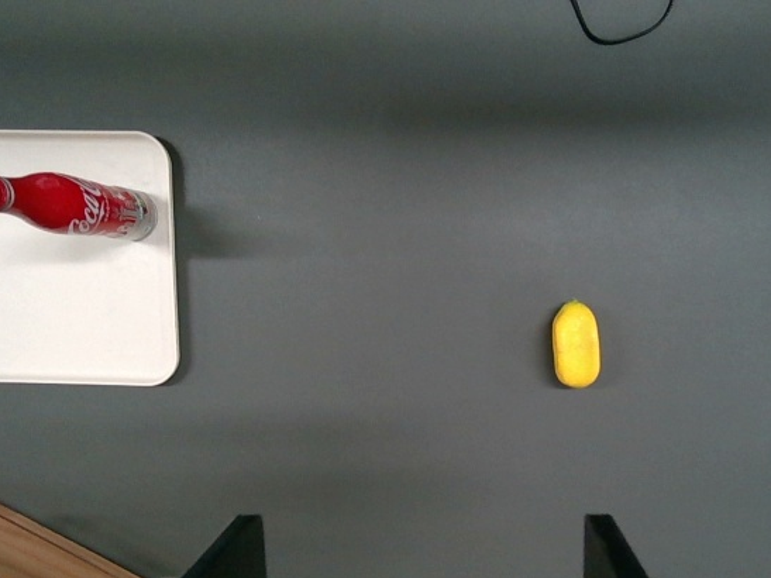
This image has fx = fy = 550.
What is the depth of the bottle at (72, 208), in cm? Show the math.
True size ≈ 4.8 cm
Edges: (68, 233), (79, 179)
Apparent size = √((79 − 68)² + (233 − 179)²) = 55 px
Depth = focal length × true size / apparent size = 550 × 4.8 / 55 = 48.0 cm
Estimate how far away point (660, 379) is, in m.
0.581
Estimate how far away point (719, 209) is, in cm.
55.9
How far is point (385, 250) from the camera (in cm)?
57.1
